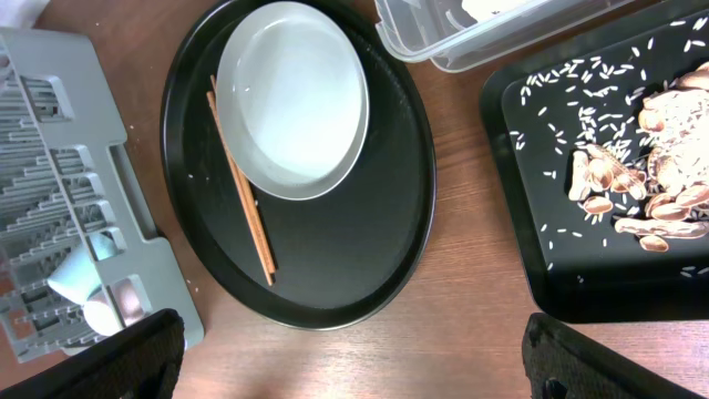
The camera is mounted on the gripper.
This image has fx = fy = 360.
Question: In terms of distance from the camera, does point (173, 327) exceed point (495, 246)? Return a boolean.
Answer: False

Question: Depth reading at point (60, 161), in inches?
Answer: 18.2 in.

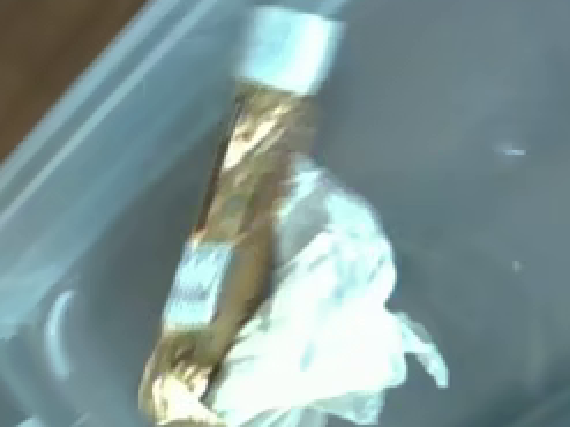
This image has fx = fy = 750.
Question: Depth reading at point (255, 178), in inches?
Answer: 11.0 in.

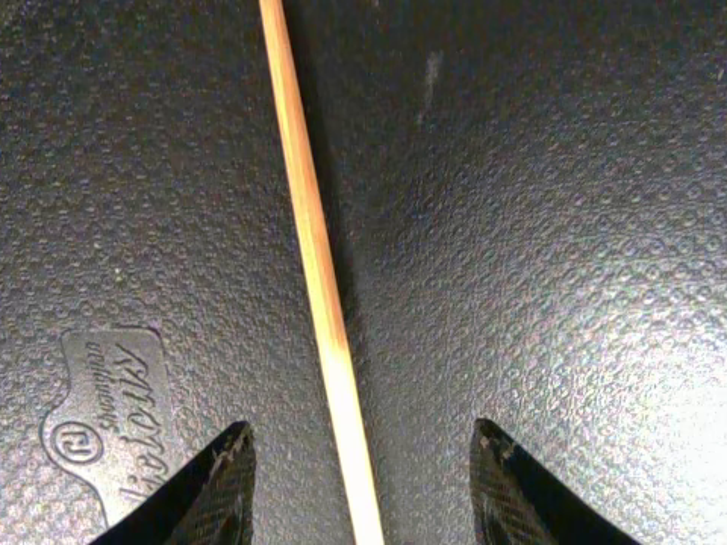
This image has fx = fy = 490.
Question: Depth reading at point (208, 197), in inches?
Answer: 4.5 in.

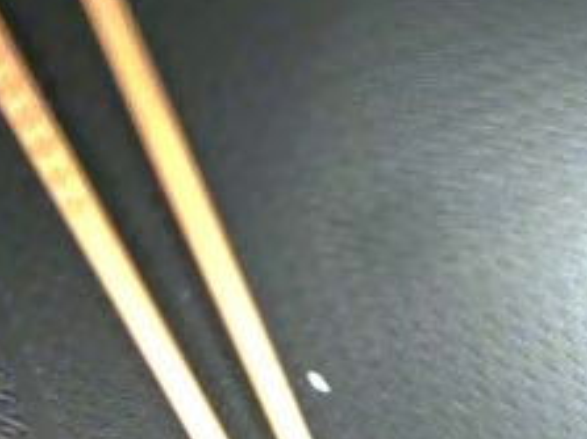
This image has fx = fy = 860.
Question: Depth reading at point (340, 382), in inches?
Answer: 8.6 in.

